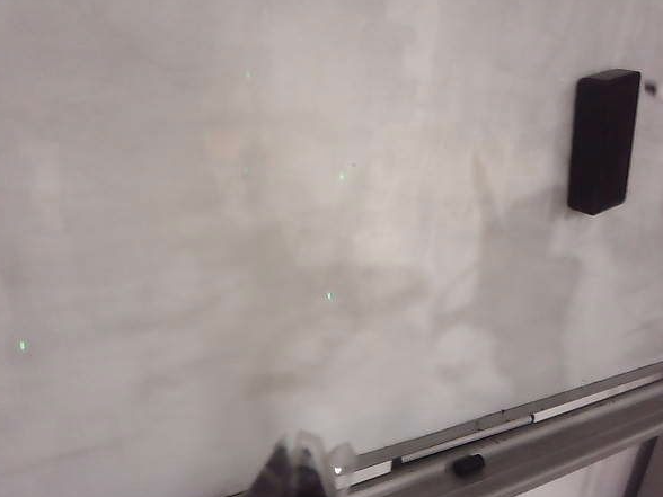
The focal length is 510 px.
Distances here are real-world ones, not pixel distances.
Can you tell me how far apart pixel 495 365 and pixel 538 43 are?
318 millimetres

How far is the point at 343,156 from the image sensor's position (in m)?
0.372

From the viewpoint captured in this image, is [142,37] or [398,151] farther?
[398,151]

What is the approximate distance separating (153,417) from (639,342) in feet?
1.967

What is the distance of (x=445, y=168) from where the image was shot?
0.417 metres

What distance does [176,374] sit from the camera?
0.377 m

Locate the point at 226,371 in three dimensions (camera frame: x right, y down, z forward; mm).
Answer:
(-82, 96, 396)

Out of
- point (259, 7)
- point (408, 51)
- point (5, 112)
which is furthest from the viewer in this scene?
point (408, 51)

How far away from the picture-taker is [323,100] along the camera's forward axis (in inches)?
13.81

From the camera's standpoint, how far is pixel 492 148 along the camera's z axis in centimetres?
43.0

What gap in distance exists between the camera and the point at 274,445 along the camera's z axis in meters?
0.445

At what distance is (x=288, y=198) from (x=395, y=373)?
21.3 cm

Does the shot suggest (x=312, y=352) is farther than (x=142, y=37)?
Yes

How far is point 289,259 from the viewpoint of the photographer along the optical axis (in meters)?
0.384

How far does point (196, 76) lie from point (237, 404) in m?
0.251

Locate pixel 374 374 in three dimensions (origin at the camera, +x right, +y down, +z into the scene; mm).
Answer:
(40, 117, 468)

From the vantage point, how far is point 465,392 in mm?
538
